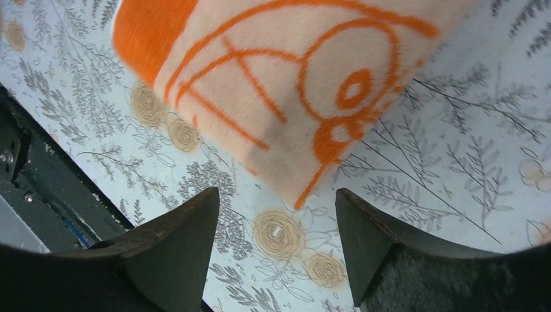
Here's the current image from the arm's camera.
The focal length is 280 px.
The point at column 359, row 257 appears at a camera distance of 0.106 m.
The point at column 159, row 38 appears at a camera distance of 0.189 m.
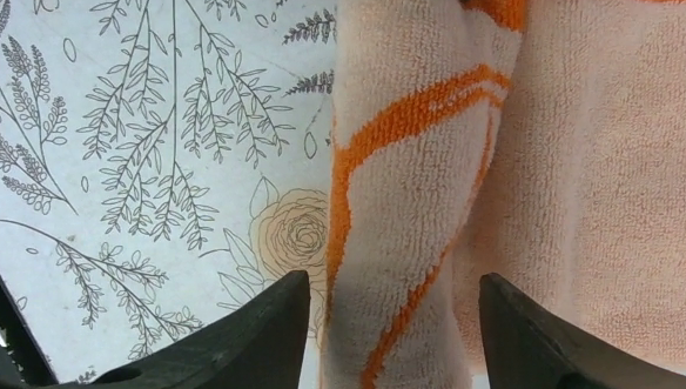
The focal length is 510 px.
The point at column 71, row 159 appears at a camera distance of 0.197 m.
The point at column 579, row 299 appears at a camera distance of 0.171 m.
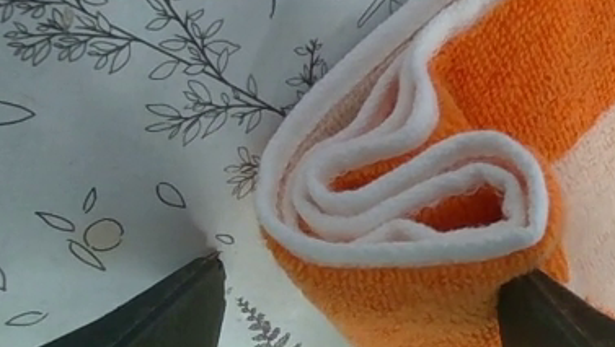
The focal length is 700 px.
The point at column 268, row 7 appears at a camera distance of 0.126 m.
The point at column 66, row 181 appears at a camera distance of 0.125 m.
